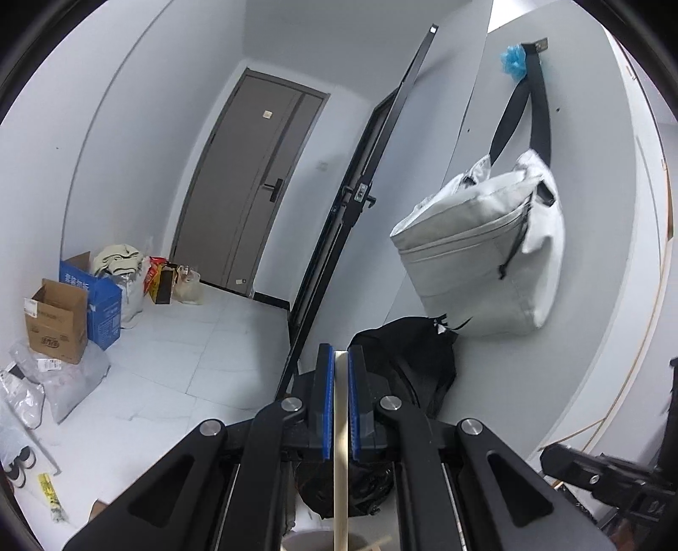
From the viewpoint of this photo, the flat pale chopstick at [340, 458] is 101 mm away.
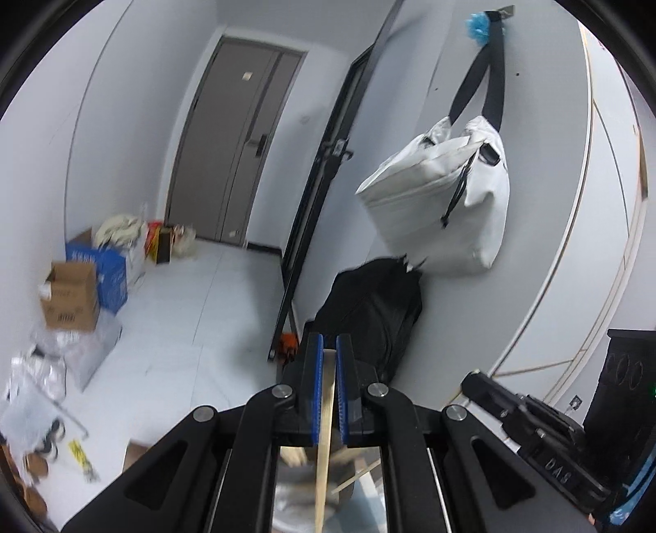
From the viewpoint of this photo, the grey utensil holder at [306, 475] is 252 mm away.
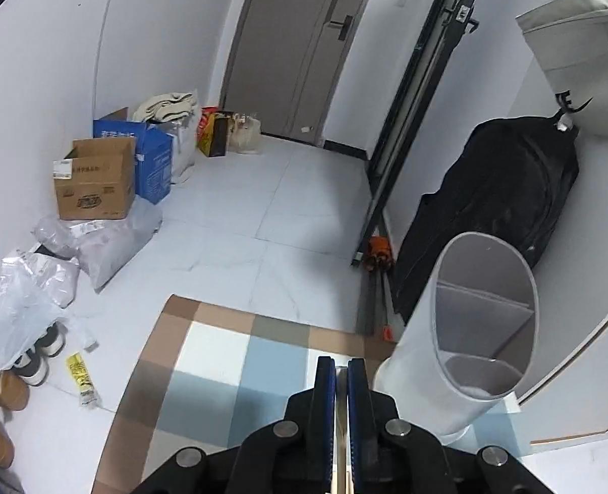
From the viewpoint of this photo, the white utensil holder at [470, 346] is 237 mm away.
